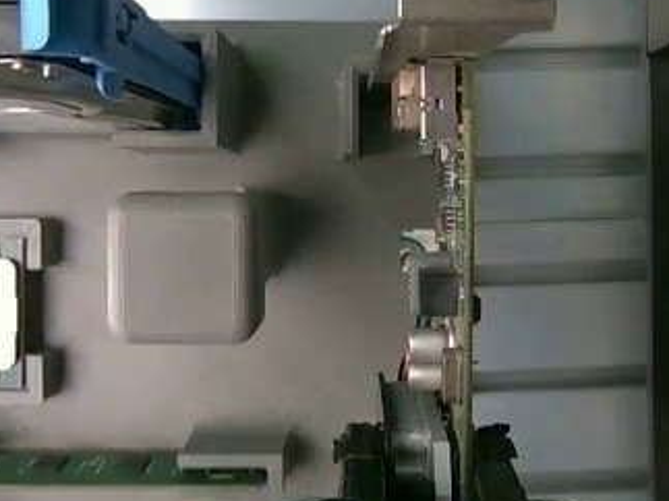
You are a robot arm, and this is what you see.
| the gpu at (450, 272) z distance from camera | 15.2 cm |
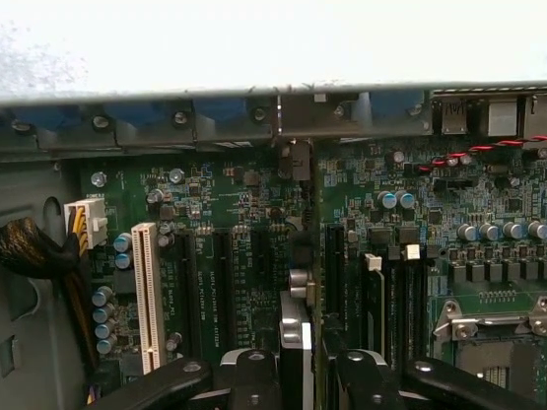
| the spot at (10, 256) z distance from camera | 14.4 cm |
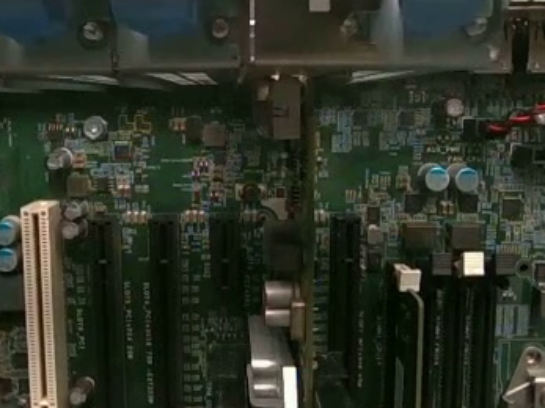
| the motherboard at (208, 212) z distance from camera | 21.2 cm |
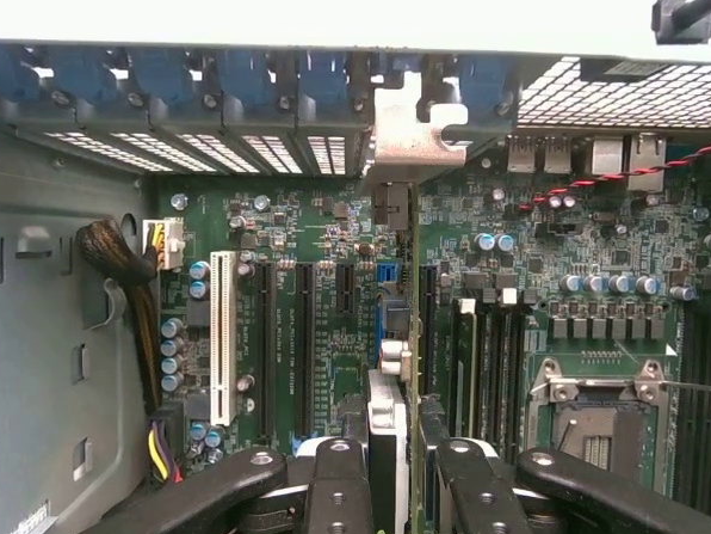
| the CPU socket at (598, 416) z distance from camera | 24.5 cm |
